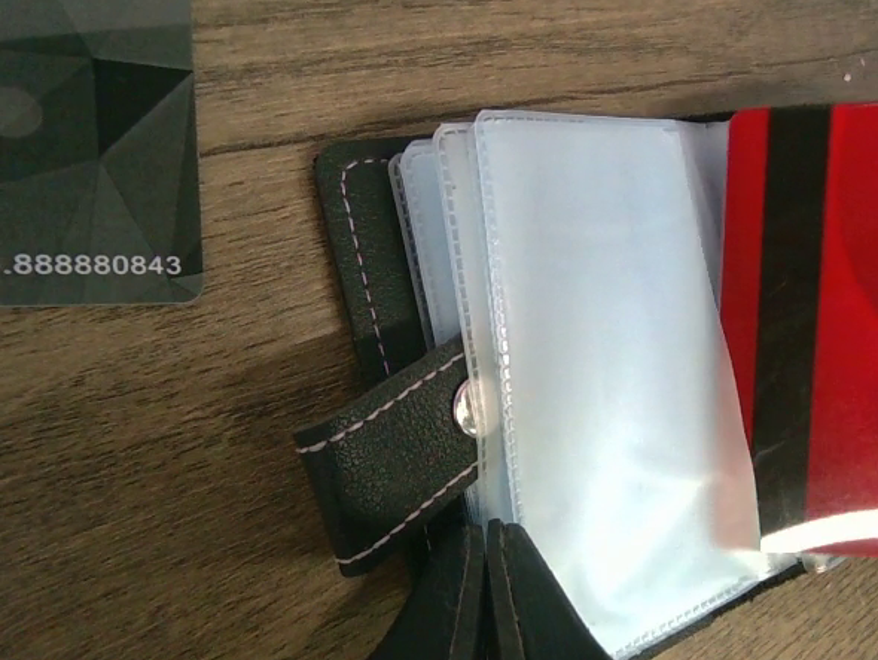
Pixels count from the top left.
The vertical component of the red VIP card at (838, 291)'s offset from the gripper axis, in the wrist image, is four centimetres up.
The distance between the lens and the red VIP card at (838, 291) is ten centimetres.
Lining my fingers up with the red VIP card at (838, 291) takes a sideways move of six centimetres to the right.
